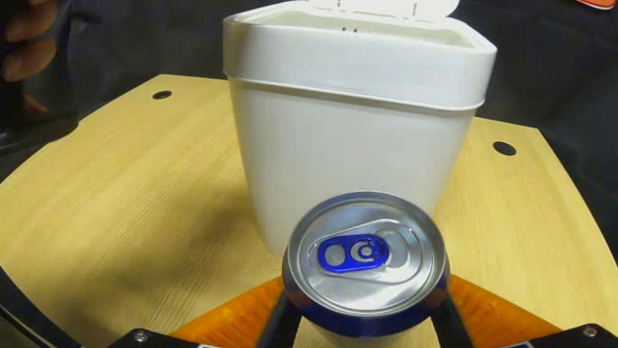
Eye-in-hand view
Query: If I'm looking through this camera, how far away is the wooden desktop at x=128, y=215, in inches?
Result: 16.2
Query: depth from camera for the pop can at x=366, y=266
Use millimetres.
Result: 103
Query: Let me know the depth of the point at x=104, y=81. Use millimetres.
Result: 736
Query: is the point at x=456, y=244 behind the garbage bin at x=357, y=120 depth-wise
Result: Yes
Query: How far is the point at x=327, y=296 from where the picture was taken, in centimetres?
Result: 10.1
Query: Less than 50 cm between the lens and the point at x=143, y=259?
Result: Yes
